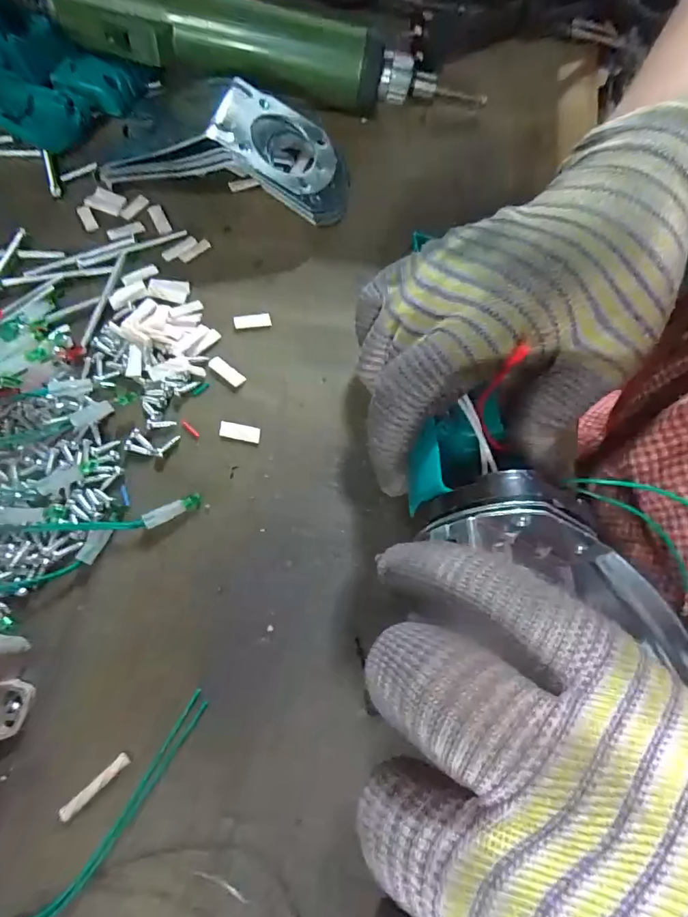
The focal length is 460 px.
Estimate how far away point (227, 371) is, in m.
0.23
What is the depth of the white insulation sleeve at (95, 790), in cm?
17.2
